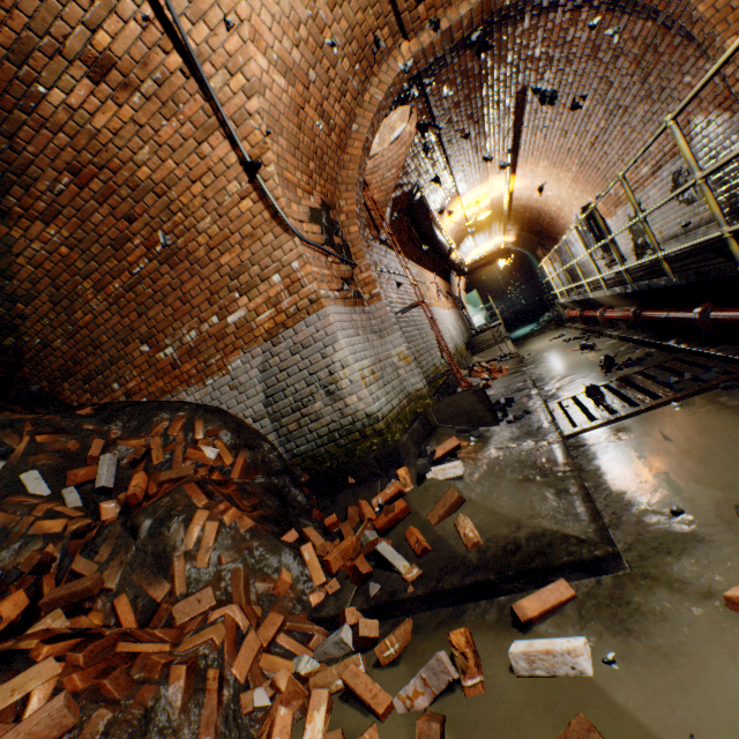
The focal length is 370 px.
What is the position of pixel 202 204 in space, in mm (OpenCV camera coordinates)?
(-1676, -1653, 3711)

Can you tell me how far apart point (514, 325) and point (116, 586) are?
1030 inches

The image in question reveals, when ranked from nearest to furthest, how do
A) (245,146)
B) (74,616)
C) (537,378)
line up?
1. (74,616)
2. (245,146)
3. (537,378)

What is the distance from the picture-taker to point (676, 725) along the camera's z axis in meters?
1.20

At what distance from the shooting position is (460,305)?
16.7 m

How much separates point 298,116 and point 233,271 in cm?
169

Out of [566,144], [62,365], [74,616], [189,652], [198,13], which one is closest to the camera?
[189,652]

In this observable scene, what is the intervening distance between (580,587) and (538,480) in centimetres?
103

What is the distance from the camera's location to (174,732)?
1.68 metres

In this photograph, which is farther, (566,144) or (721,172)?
(566,144)

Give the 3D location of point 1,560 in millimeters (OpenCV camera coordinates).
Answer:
(-2714, 1410, 2727)

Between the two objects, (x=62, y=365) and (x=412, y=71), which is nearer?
(x=412, y=71)

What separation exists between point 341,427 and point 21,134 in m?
3.83

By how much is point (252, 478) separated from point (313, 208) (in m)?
2.98

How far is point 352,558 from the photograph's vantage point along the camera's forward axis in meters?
3.03

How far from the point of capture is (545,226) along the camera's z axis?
14117 mm

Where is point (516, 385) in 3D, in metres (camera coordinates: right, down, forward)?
(2.63, 0.28, 6.61)

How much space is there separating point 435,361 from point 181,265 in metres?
4.87

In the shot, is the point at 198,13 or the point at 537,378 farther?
the point at 537,378

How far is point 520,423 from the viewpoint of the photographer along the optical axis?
14.6ft

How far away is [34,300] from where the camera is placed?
4.44 metres

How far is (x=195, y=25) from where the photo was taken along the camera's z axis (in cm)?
281

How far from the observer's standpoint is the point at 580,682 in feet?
4.80
